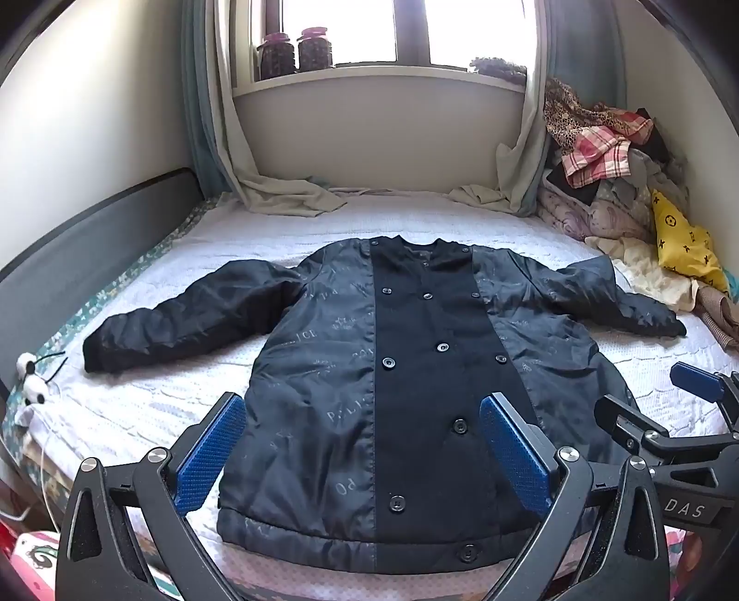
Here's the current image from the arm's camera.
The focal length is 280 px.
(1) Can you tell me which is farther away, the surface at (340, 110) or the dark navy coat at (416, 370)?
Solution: the surface at (340, 110)
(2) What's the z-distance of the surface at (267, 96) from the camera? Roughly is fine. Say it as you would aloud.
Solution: eighty-five centimetres
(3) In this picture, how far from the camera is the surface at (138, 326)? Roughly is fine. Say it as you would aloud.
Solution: thirty-seven centimetres
